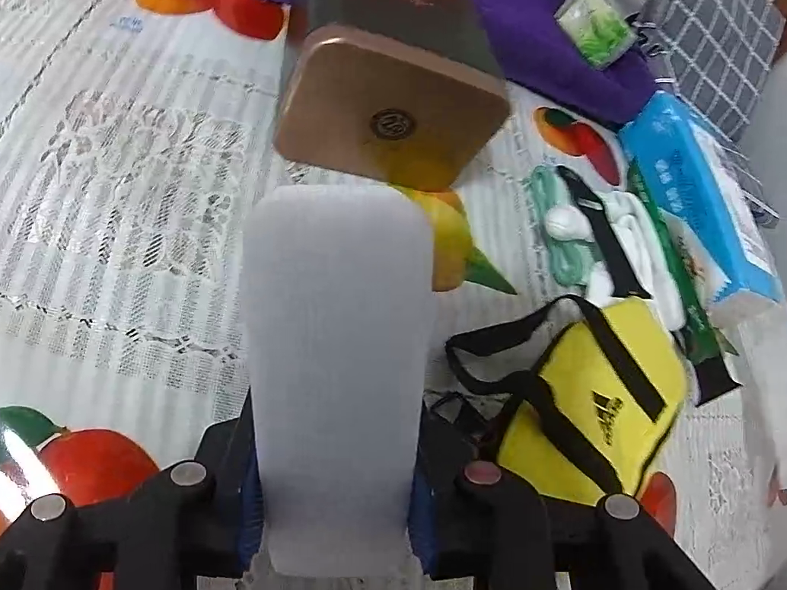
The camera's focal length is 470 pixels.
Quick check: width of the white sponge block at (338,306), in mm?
Best guess: 28 mm.
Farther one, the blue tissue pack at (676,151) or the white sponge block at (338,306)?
the blue tissue pack
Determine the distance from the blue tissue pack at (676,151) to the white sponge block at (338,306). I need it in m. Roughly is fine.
approx 0.30 m
